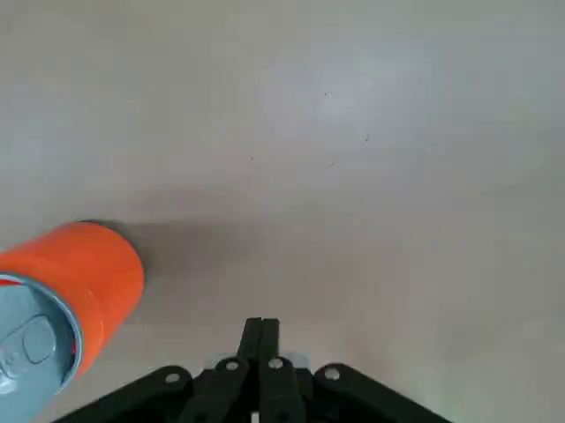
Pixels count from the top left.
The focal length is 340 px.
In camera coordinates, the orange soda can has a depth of 0.436 meters.
